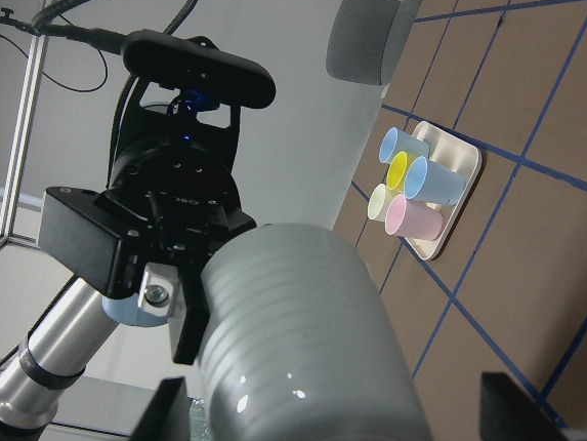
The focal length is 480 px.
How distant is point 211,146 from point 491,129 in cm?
64.0

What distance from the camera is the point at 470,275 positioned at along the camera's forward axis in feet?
2.420

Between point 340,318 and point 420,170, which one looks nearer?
point 340,318

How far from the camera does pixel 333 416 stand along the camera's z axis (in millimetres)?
123

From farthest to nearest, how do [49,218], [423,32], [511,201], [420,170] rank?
[423,32] > [420,170] > [511,201] > [49,218]

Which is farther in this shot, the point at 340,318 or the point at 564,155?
the point at 564,155

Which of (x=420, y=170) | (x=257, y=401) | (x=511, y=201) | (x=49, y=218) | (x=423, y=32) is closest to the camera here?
(x=257, y=401)

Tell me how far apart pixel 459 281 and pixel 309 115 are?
5.029 feet

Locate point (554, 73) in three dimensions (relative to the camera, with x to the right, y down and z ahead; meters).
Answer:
(0.373, -0.210, 0.674)

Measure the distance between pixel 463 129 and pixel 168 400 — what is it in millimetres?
854

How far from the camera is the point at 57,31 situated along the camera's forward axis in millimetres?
295

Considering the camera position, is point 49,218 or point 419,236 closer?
point 49,218

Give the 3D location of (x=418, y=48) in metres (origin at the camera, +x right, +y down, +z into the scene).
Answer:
(0.319, -0.438, 1.208)

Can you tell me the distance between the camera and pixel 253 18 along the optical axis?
6.570ft

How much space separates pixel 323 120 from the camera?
2.182 metres

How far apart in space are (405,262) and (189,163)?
757 millimetres

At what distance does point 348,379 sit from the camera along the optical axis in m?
0.129

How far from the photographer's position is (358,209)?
129.9cm

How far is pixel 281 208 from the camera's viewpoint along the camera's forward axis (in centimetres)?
231.5

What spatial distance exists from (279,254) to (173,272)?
0.046 metres

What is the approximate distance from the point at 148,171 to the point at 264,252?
0.112m

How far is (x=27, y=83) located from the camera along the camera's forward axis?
4.095ft

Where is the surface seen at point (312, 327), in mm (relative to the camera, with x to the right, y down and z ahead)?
(6, 32, 143)
